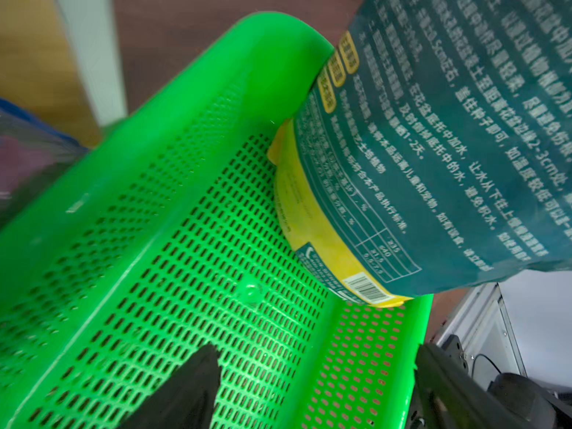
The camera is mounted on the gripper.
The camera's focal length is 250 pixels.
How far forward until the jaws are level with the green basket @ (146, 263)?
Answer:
Estimated 3.8 in.
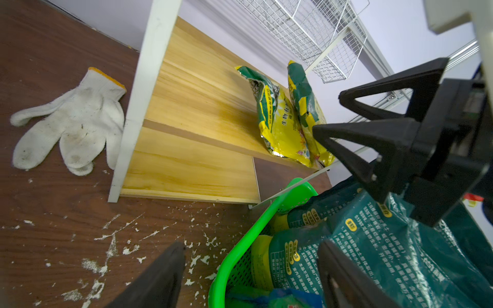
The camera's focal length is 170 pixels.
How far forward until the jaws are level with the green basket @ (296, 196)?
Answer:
Estimated 12.2 in.
